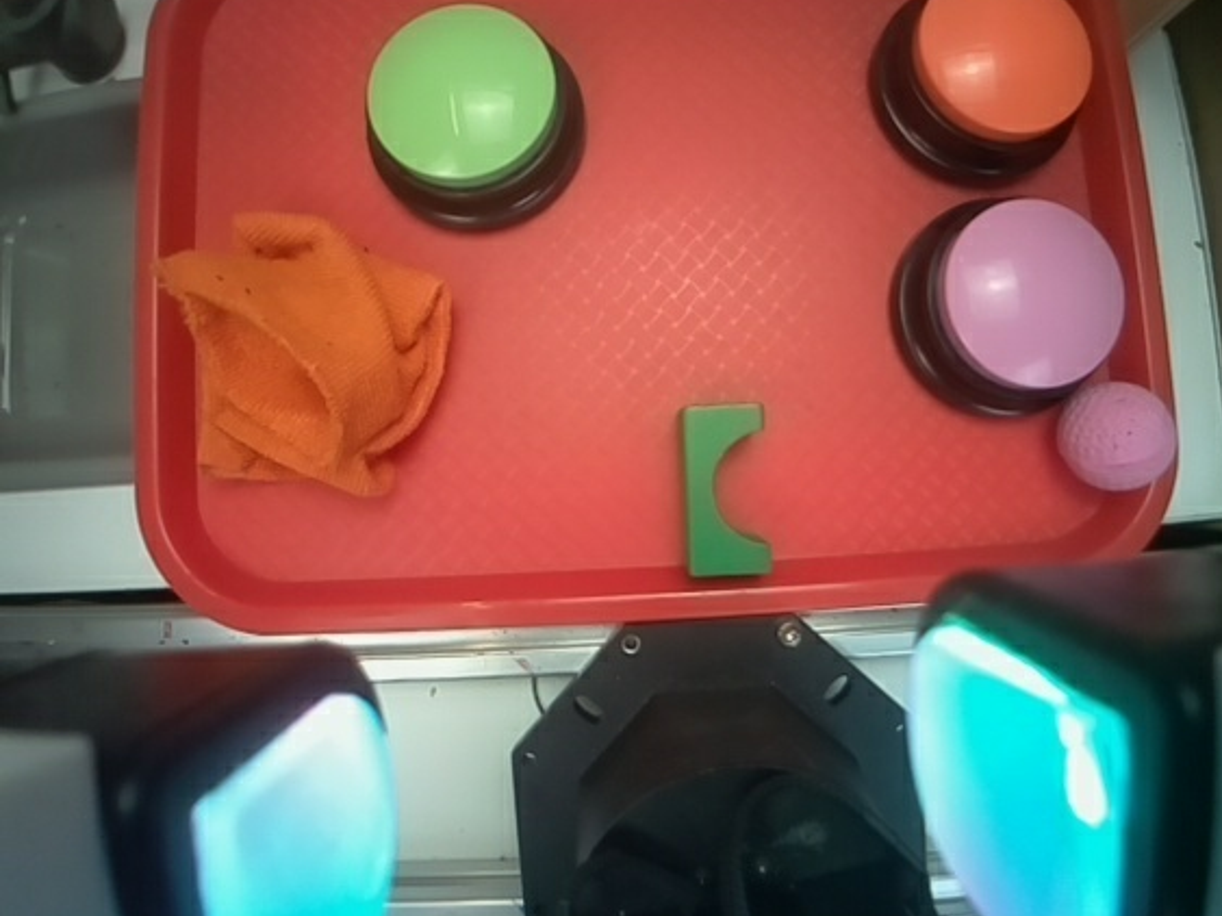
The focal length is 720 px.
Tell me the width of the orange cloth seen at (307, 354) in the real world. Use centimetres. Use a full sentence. The orange cloth seen at (307, 354) is approximately 8.6 centimetres in width.
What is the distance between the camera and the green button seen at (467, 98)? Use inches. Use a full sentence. Looking through the camera, the green button seen at (467, 98) is about 10.1 inches away.
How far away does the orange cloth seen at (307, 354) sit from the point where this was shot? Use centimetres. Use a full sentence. The z-distance from the camera to the orange cloth seen at (307, 354) is 22.2 centimetres.
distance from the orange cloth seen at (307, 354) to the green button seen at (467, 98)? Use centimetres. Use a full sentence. The vector from the orange cloth seen at (307, 354) to the green button seen at (467, 98) has a length of 11.1 centimetres.
